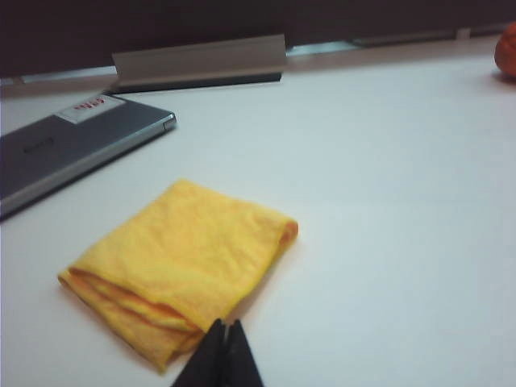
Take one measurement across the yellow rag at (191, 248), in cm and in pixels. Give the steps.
Actual size ≈ 14.7 cm
Opposite edges: (109, 326), (242, 201)
Size in the image = sqrt((242 - 109)^2 + (326 - 201)^2) = 183 px
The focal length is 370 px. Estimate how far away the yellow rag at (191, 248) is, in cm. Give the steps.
Depth = focal length * actual size / size in the image = 370 * 14.7 / 183 = 29.7 cm
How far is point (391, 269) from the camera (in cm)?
27.6
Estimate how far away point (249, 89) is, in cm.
63.0
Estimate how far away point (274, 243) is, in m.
0.29
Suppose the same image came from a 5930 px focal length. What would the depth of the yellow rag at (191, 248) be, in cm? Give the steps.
Depth = focal length * actual size / size in the image = 5930 * 14.7 / 183 = 476.3 cm
